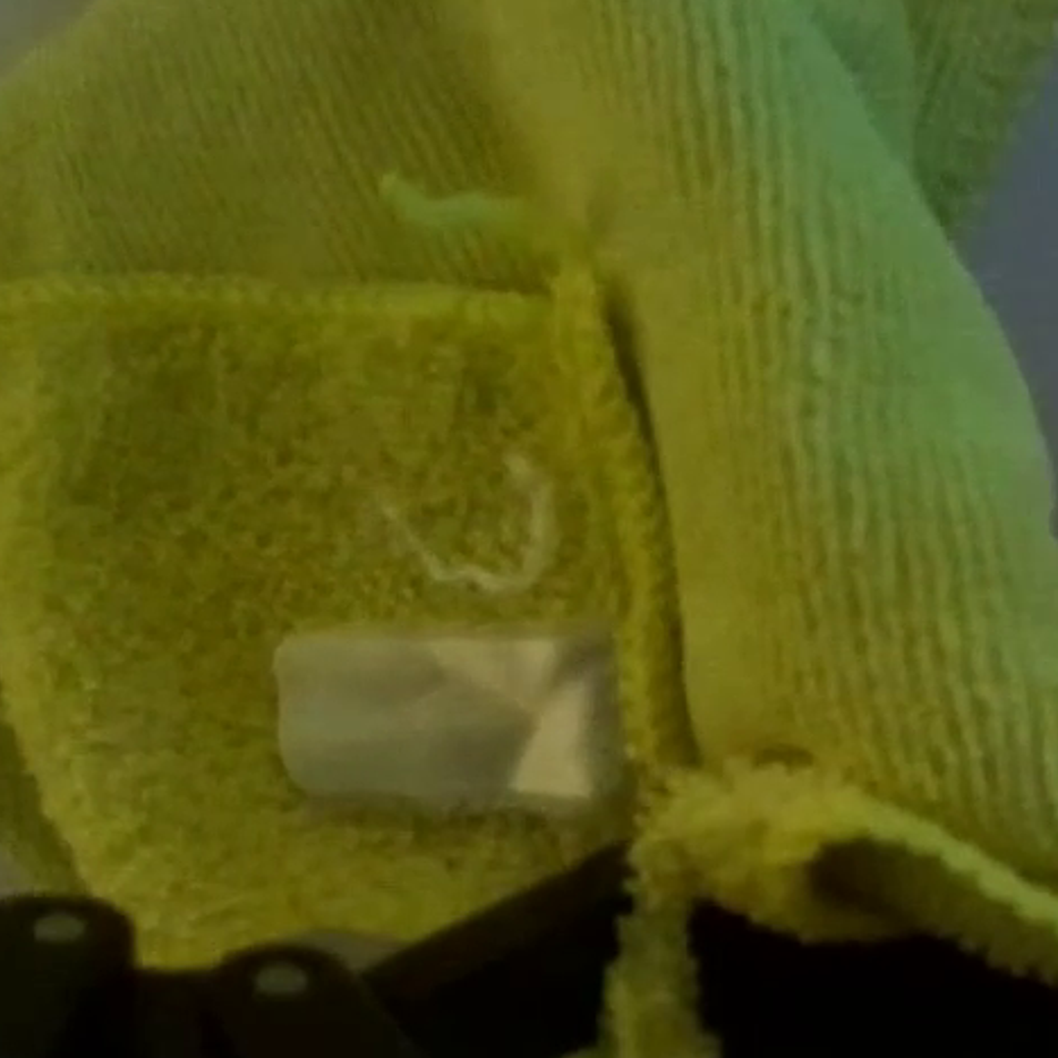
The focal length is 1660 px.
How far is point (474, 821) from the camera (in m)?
0.18
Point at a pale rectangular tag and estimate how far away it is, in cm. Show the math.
Location: (449, 719)
Opposite edges: (447, 630), (447, 812)
Apparent size = 812 - 630 = 182 px
Physical size ≈ 2.0 cm
Depth = focal length · physical size / apparent size = 1660 · 2.0 / 182 = 18.2 cm
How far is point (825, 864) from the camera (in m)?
0.12
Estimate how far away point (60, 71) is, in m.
0.19
